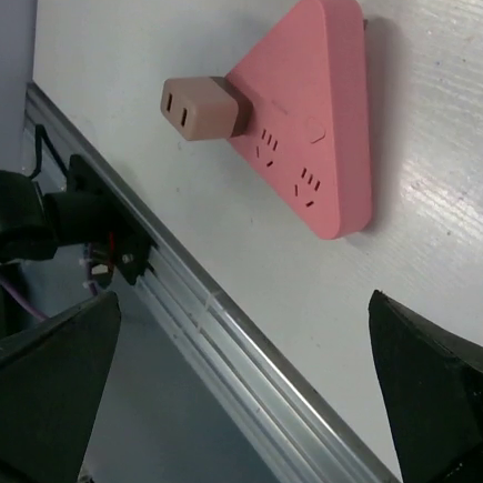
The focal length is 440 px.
[request] From the camera's view, to reach the plug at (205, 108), which way must the adapter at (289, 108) travel horizontally? Format: JSON
[reply] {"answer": "left"}
[request] Is the width of the plug larger than 1 inch? Format: JSON
[reply] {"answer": true}
